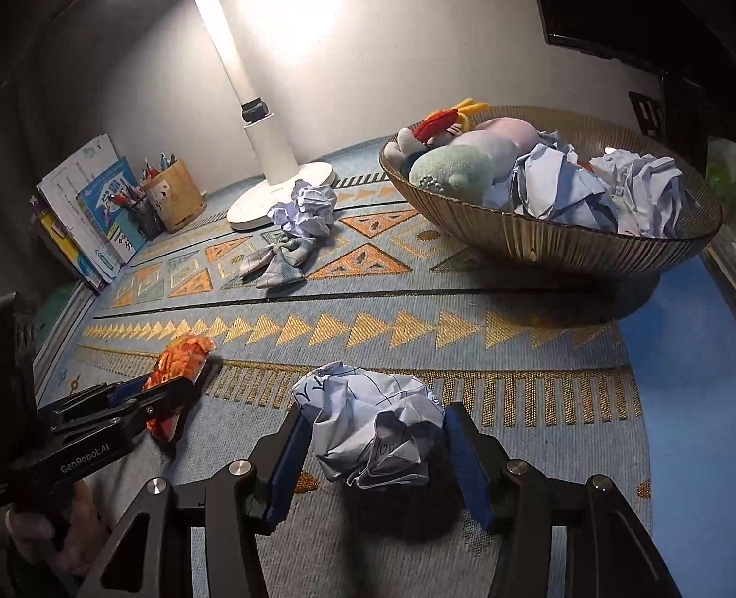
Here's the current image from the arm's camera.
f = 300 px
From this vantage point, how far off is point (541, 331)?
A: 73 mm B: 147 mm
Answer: B
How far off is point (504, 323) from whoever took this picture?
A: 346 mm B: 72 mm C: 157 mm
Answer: C
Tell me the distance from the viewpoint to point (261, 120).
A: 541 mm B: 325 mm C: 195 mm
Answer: B
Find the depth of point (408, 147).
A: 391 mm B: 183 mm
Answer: B
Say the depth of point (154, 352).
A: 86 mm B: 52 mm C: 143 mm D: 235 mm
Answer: D
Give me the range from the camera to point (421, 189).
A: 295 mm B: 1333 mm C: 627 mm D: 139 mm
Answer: D
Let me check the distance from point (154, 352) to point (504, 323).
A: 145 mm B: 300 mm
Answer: B
